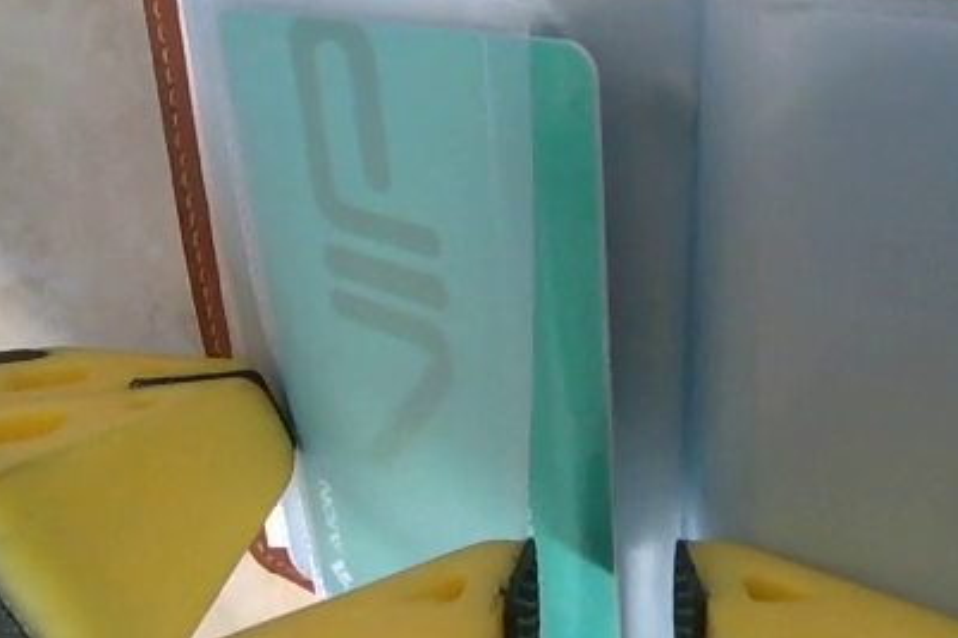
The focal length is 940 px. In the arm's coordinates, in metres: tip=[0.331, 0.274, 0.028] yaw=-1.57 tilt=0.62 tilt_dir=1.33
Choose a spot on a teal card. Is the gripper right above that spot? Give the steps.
Teal card: at (419, 158)
Where the gripper would land: (627, 567)
Error right in the image ≈ -0.025 m
Error up in the image ≈ 0.040 m
Image right, in the arm's axes = (cos(yaw), sin(yaw)) = (cos(-1.57), sin(-1.57)) = (0.001, -1.000)
Image up, in the arm's axes = (-sin(yaw), cos(yaw)) = (1.000, 0.001)
Move = error right × image right + error up × image up = -0.025 × (0.001, -1.000) + 0.040 × (1.000, 0.001) = (0.040, 0.025) m
Target = tip + move = (0.331, 0.274) + (0.040, 0.025) = (0.371, 0.299) m
Length of the move = √(0.040² + 0.025²) = 0.047 m
Lined up (within 0.02 m)? 0.047 ≥ 0.02, so no
